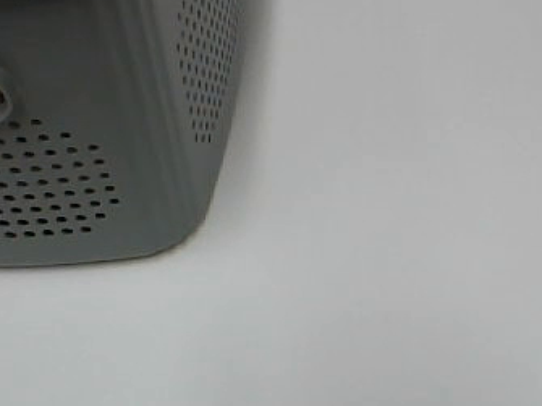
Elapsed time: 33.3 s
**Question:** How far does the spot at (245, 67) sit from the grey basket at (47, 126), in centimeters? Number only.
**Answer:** 22.7

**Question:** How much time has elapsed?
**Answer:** 33.3 seconds have elapsed.

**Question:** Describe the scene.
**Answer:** Part of a grey basket with rows of small holes sits in the upper left, on a plain white surface. The rest of the surface in view is empty.

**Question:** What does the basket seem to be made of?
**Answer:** Grey plastic

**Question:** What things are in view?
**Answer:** A grey perforated basket and a white surface are in view.

